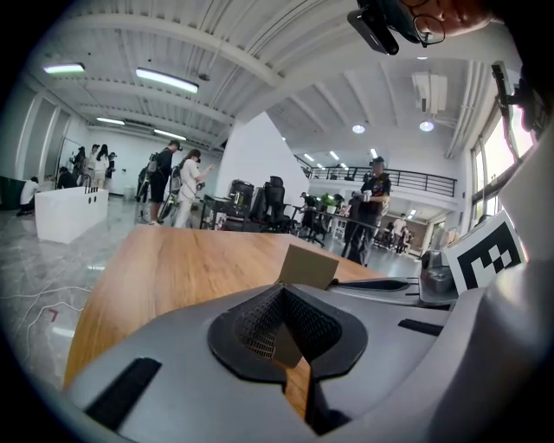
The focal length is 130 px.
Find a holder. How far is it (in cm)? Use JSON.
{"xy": [306, 265], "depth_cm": 18.7}
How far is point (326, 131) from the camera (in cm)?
596.9
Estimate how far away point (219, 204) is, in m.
1.457
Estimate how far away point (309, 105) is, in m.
4.560
